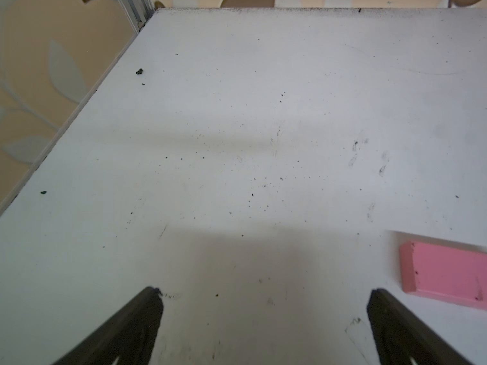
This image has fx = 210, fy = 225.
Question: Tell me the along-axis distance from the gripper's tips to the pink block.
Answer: approximately 1.0 inches

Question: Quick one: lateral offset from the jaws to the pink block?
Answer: right: 4.7 inches

